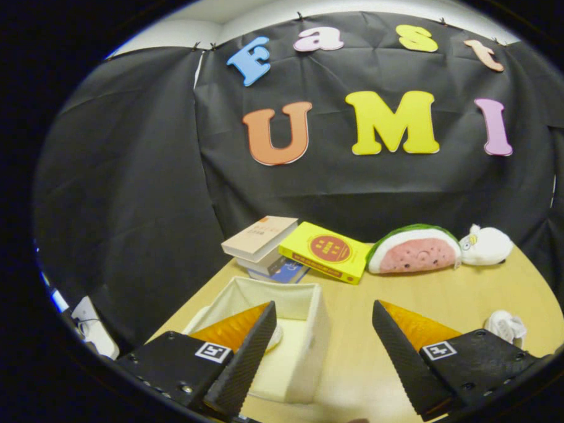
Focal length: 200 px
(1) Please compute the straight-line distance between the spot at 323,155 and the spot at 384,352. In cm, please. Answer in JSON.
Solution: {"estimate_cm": 77.6}
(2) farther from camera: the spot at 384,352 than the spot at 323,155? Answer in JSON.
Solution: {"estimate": false}
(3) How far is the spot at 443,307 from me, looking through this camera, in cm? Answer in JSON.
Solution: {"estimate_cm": 29.9}
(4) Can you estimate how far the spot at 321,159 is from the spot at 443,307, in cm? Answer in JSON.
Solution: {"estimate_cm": 73.0}
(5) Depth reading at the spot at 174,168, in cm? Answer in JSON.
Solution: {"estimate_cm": 87.9}
